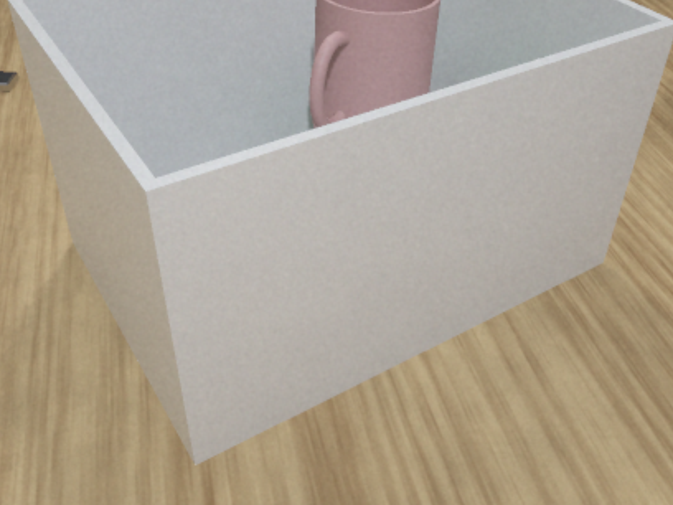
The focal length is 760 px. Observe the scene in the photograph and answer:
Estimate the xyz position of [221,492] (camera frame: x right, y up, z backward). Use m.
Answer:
(-0.072, -0.150, -0.484)

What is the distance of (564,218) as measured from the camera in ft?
1.884

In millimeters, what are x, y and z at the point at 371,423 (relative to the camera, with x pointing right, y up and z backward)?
(25, -117, -524)

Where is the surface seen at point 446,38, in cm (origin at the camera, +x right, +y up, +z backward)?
(10.6, 20.5, -71.8)

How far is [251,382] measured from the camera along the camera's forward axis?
0.480 m

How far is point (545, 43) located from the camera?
0.610 m

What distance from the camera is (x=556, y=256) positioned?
60.1 cm

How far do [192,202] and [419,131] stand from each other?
13.9 centimetres

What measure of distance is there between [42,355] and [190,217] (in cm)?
25.6

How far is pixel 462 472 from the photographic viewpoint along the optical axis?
1.625ft

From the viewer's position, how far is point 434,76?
2.479ft

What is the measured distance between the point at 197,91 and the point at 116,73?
2.82 inches

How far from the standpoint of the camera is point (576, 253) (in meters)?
0.616

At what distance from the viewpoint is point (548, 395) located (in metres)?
0.543

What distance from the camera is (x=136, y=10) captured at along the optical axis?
56.5 cm

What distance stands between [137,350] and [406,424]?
7.75 inches
